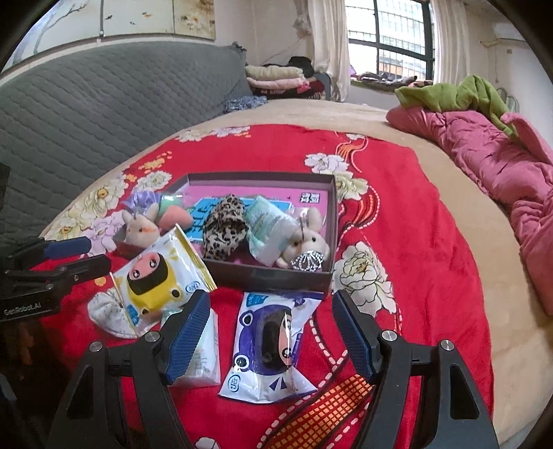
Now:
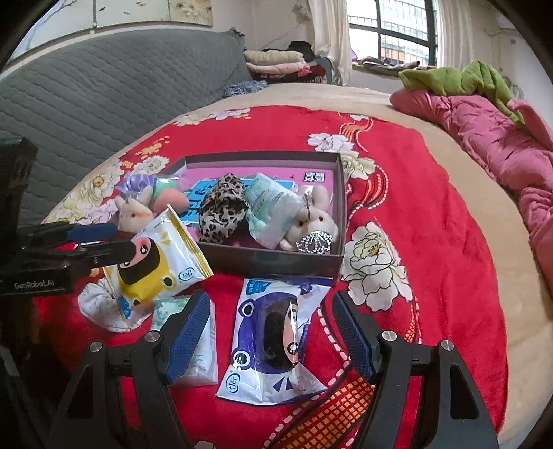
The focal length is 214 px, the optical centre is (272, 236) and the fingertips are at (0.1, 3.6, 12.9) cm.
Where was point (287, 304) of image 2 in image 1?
[282, 315]
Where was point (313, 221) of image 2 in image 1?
[307, 242]
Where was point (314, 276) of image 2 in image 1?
[307, 290]
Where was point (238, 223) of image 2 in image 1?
[239, 242]
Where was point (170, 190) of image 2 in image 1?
[175, 208]
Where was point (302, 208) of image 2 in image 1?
[297, 230]
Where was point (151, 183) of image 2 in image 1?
[157, 200]
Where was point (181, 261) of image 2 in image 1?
[188, 275]
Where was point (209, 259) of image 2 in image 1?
[213, 274]
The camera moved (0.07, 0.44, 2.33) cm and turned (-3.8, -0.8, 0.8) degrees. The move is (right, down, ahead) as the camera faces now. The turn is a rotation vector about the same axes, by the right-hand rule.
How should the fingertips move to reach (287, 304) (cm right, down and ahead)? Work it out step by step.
Match in image 1: (282, 315)
Lens distortion: small
Without the rotation = (282, 315) rotated by (3.8, 0.8, -0.8) degrees = (286, 299)
Disparity in y = 299 - 304 = -5 px, too small to triangulate
Depth by eye ≈ 14.7 cm
Right of the camera = (x - centre x) · depth / focal length = (287 - 272) · 14.7 / 214 = 1.0 cm
Down from the camera = (y - centre y) · depth / focal length = (304 - 236) · 14.7 / 214 = 4.7 cm
From the fingertips = (right, down, depth) - fingertips = (1.0, 4.7, 14.7) - (0.1, 3.6, 12.9) = (0.9, 1.1, 1.8) cm
Between the fingers? maybe
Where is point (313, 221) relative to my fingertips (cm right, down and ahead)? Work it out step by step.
Match in image 1: (307, 242)
Lens distortion: small
Without the rotation = (307, 242) rotated by (3.8, 0.8, -0.8) degrees = (310, 227)
Disparity in y = 227 - 221 = 6 px, too small to triangulate
Depth by eye ≈ 18.7 cm
Right of the camera = (x - centre x) · depth / focal length = (313 - 272) · 18.7 / 214 = 3.6 cm
Down from the camera = (y - centre y) · depth / focal length = (221 - 236) · 18.7 / 214 = -1.3 cm
From the fingertips = (right, down, depth) - fingertips = (3.6, -1.3, 18.7) - (0.1, 3.6, 12.9) = (3.5, -4.9, 5.8) cm
Between the fingers? no
